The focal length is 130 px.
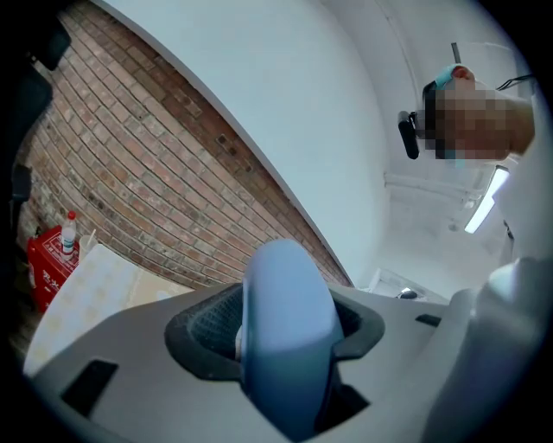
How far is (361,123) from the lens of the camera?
3.184 ft

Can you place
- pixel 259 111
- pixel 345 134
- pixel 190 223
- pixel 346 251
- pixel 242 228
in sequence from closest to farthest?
pixel 259 111 < pixel 190 223 < pixel 242 228 < pixel 345 134 < pixel 346 251

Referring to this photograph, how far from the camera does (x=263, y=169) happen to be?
730 millimetres

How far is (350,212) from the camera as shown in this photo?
1206mm

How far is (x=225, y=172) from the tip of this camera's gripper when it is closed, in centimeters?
65.1

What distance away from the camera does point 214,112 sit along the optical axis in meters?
0.49

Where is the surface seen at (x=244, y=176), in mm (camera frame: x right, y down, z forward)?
(-177, -243, 685)

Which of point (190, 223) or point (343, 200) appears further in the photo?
point (343, 200)

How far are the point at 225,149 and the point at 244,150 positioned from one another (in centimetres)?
10.2

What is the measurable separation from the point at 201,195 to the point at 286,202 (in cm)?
53.6

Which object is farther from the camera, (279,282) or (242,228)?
(242,228)

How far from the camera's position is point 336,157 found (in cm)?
86.7

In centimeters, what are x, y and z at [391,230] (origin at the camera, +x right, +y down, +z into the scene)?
(286.6, 26.0, 264.4)

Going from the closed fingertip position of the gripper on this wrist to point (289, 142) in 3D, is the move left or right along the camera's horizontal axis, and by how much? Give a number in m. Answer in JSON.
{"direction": "right", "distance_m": 0.053}

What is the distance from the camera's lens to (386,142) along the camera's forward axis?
4.820ft

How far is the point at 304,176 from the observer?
2.427 ft

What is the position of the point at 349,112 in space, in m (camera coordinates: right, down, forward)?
(0.610, -0.914, 0.830)

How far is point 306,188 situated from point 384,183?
1852mm

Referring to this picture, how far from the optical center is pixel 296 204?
84.5 centimetres

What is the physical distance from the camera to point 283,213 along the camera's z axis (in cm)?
91.7

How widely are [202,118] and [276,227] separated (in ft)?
2.57

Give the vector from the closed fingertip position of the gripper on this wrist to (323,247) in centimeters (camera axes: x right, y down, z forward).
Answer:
(50.3, 25.2, 126.6)

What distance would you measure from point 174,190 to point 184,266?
41.5 centimetres

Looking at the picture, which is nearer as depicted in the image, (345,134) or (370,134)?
(345,134)

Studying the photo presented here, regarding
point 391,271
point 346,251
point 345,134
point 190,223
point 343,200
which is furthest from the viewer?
point 391,271

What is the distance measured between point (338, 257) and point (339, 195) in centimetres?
71.4

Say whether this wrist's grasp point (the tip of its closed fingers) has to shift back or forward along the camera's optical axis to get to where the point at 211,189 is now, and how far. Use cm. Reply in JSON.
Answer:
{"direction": "forward", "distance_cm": 49.7}
